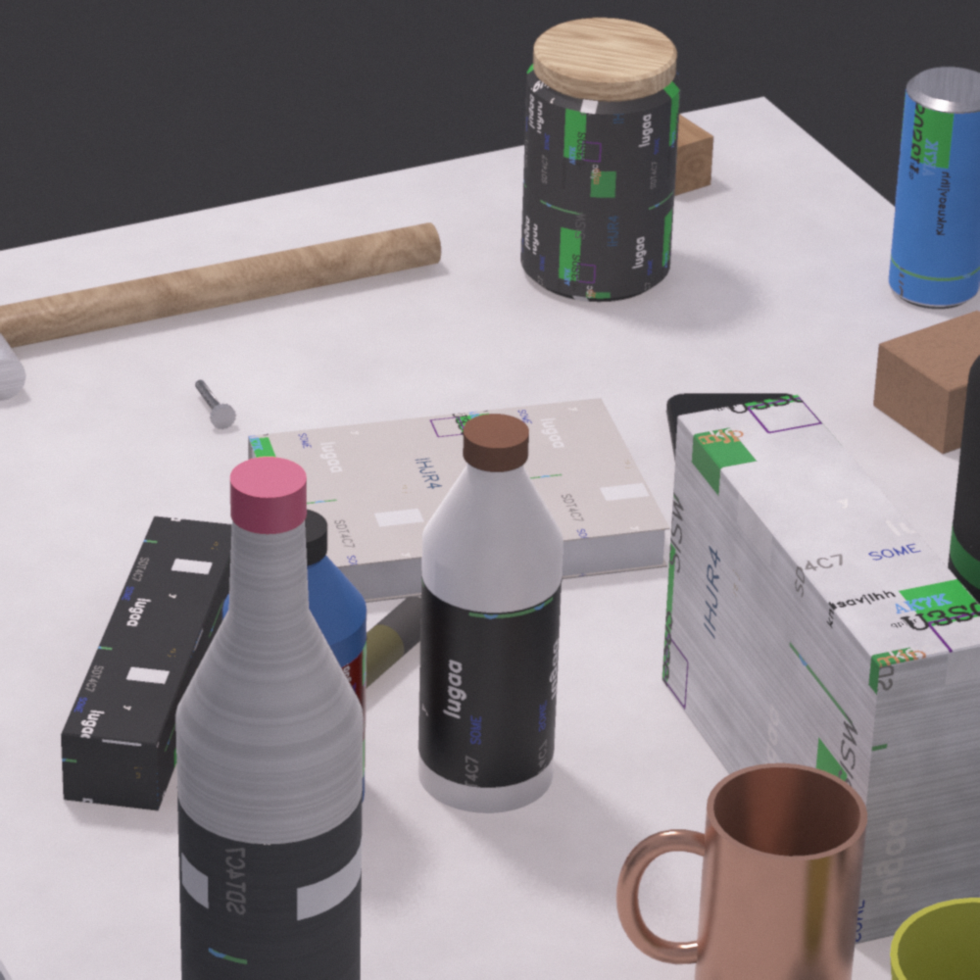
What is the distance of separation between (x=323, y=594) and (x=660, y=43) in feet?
1.857

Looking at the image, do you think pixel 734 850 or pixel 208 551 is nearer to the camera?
pixel 734 850

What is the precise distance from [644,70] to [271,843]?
0.744 m

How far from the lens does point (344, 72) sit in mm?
4548

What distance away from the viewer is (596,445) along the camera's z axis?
2.058m

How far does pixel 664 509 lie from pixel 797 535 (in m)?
0.308

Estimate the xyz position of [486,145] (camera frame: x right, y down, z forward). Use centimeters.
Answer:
(-0.4, -39.3, 439.8)

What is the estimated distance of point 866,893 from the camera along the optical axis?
5.679 feet

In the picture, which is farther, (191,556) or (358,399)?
(358,399)

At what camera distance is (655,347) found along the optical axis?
2.196 meters

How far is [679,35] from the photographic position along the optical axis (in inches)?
183.25

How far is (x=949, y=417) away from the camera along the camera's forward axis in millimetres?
2093

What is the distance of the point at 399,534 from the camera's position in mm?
1979

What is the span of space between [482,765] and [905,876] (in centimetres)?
20.8

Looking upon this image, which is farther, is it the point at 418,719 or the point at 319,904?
the point at 418,719

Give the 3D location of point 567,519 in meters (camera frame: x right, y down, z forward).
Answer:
(0.040, 0.015, 1.995)

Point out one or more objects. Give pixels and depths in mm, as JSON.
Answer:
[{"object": "bolt", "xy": [219, 410], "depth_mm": 2100}, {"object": "box", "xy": [146, 666], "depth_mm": 1847}]

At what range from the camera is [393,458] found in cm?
204.1
